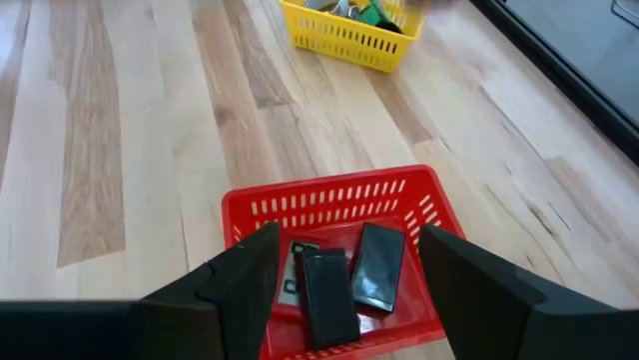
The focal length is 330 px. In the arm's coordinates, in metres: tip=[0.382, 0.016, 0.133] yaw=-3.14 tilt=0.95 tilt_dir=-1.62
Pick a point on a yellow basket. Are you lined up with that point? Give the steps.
Yellow basket: at (329, 34)
Spot straight below the gripper: (324, 316)
Error right in the picture ≈ 0.005 m
Error up in the picture ≈ 0.289 m
Picture right, in the arm's axes = (cos(yaw), sin(yaw)) = (cos(-3.14), sin(-3.14)) = (-1.000, -0.002)
Picture up, in the arm's axes = (-sin(yaw), cos(yaw)) = (0.002, -1.000)
Move = error right × picture right + error up × picture up = 0.005 × (-1.000, -0.002) + 0.289 × (0.002, -1.000) = (-0.004, -0.289) m
Goal = tip + move = (0.382, 0.016) + (-0.004, -0.289) = (0.378, -0.273) m
Length of the move = √((-0.004)² + (-0.289)²) = 0.289 m
Lined up (within 0.02 m)? 0.289 ≥ 0.02, so no
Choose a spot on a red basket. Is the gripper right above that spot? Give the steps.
Red basket: at (322, 208)
Spot straight below the gripper: (324, 316)
Error right in the picture ≈ -0.001 m
Error up in the picture ≈ 0.078 m
Picture right, in the arm's axes = (cos(yaw), sin(yaw)) = (cos(-3.14), sin(-3.14)) = (-1.000, -0.002)
Picture up, in the arm's axes = (-sin(yaw), cos(yaw)) = (0.002, -1.000)
Move = error right × picture right + error up × picture up = -0.001 × (-1.000, -0.002) + 0.078 × (0.002, -1.000) = (0.001, -0.078) m
Goal = tip + move = (0.382, 0.016) + (0.001, -0.078) = (0.383, -0.062) m
Length of the move = √(0.001² + (-0.078)²) = 0.078 m
Lined up (within 0.02 m)? 0.078 ≥ 0.02, so no
